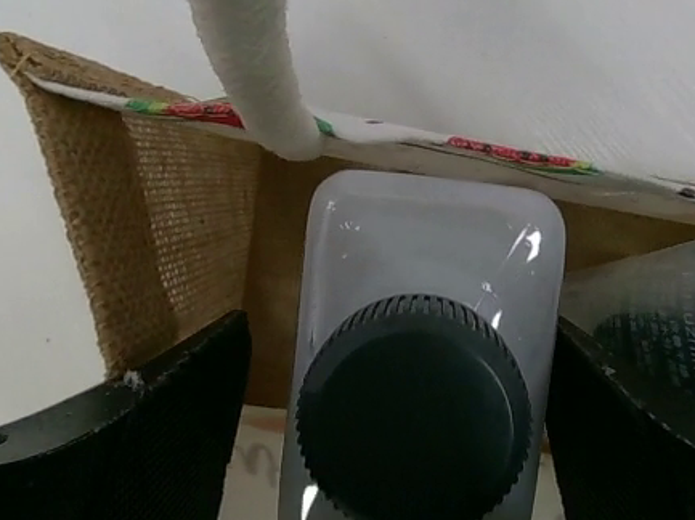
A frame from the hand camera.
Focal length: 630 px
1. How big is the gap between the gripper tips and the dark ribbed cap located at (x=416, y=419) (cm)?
5.9 centimetres
